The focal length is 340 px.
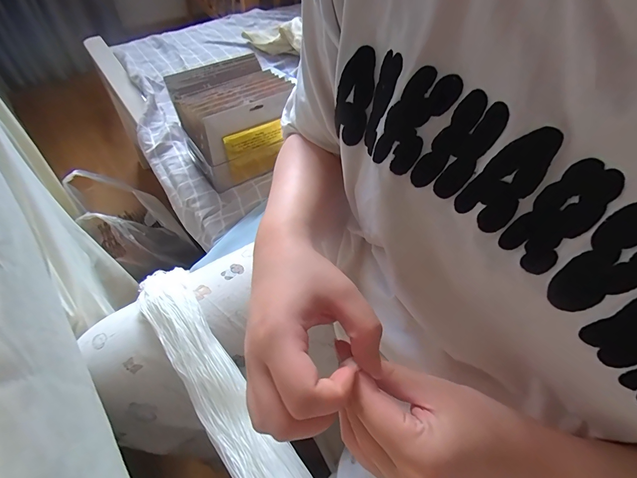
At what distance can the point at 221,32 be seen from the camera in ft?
3.43

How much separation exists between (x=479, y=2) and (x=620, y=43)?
0.07 meters

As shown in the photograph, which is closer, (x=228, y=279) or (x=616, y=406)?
(x=616, y=406)

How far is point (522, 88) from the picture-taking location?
0.603 feet

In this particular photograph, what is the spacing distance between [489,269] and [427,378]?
81 mm

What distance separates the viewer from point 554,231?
196 millimetres

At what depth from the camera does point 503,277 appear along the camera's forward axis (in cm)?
22.1

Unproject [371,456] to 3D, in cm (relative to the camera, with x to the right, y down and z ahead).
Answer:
(3.1, 12.8, 20.2)

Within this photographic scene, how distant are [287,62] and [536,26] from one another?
923 millimetres

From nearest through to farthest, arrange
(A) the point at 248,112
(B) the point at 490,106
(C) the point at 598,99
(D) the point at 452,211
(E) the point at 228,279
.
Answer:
(C) the point at 598,99
(B) the point at 490,106
(D) the point at 452,211
(E) the point at 228,279
(A) the point at 248,112

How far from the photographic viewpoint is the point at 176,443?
0.39m

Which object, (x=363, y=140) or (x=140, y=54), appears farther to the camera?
(x=140, y=54)

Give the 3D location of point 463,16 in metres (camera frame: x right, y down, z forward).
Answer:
(0.080, -0.123, 0.190)

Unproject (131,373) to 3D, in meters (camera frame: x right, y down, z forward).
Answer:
(-0.188, 0.134, 0.344)

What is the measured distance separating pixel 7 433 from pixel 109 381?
21.5 cm

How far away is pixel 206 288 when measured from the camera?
0.39 metres

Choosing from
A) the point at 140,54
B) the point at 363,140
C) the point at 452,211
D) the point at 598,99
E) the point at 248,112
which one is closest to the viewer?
the point at 598,99

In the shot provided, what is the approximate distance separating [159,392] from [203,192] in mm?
401

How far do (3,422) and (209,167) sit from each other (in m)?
0.54

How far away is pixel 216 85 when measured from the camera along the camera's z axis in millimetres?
657

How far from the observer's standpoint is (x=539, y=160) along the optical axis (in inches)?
7.44

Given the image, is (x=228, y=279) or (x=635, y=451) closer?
(x=635, y=451)

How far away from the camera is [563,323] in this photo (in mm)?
199
